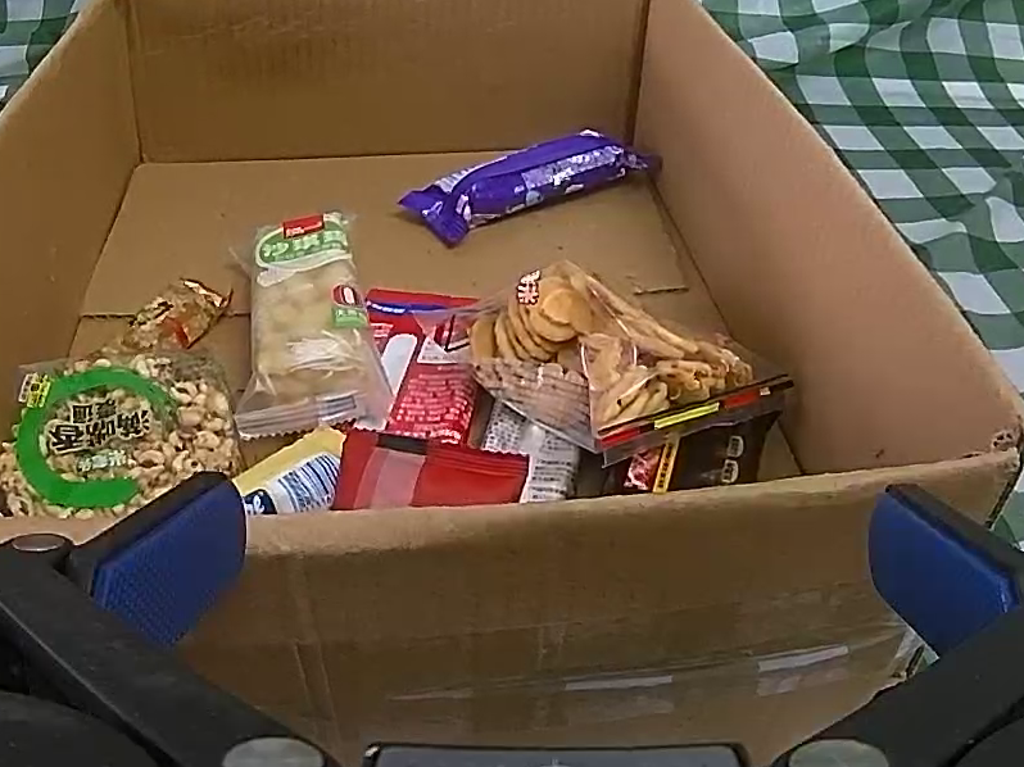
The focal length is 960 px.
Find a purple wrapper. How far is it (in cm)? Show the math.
Position in the image: (525, 180)
Edge pixels: (418, 222), (625, 145)
Span in the image = sqrt((625 - 418)^2 + (222 - 145)^2) = 221 px
Physical span ≈ 10.8 cm
Distance from the camera = focal length * physical span / span in the image = 960 * 10.8 / 221 = 46.9 cm
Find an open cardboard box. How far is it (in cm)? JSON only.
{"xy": [875, 273], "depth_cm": 26.5}
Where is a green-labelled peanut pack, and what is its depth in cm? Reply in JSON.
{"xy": [118, 434], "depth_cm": 27.7}
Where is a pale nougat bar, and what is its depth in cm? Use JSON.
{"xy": [307, 325], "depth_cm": 32.1}
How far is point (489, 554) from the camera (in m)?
0.175
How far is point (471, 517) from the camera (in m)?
0.175
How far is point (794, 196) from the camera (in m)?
0.320
